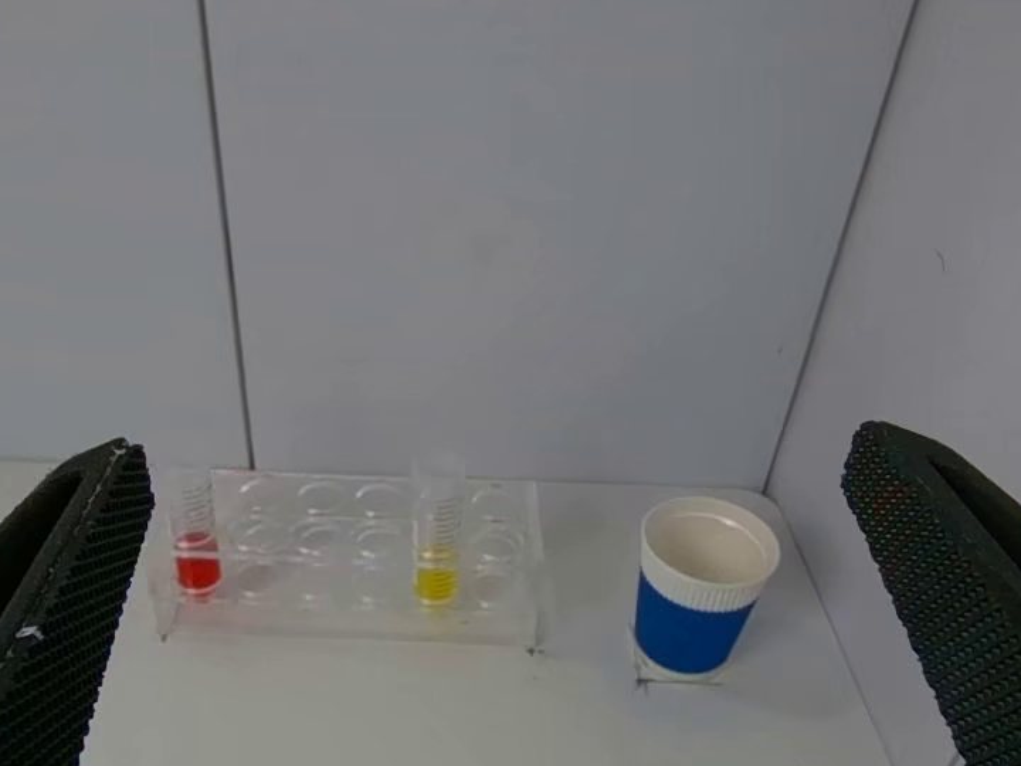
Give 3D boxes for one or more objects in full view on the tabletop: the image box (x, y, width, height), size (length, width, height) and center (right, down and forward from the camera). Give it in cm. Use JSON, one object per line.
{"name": "blue and white cup", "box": [634, 496, 146, 185], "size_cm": [7.4, 7.2, 8.9], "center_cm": [10.9, 12.8, 55.1]}

